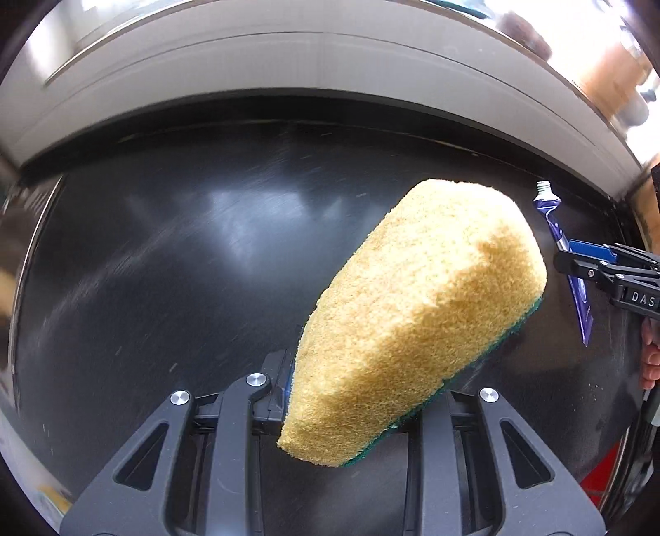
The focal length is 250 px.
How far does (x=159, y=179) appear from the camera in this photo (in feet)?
0.670

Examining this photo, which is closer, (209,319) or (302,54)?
(209,319)

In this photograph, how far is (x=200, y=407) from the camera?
0.228 ft

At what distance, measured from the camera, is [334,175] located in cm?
21.6

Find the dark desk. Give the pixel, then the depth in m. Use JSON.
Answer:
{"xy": [173, 256], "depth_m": 0.178}

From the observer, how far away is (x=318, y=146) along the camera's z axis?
0.229 m

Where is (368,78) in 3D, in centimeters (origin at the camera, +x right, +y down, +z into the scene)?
(4.1, -20.6, 21.5)

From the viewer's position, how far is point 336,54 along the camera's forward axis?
19.2 cm

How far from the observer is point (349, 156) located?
227 millimetres

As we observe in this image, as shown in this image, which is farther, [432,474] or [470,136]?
[470,136]

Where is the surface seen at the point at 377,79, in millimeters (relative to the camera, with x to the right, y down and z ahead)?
(51, -206, 215)

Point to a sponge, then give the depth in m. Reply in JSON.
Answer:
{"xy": [413, 313], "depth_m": 0.050}

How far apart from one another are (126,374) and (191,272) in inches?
4.07

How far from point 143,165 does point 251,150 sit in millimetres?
133

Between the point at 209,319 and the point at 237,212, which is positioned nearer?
the point at 209,319

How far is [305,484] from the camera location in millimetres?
128

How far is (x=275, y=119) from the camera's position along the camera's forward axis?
0.244 meters

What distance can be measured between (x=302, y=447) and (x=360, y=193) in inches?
7.57

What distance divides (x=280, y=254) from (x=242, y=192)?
0.069 metres
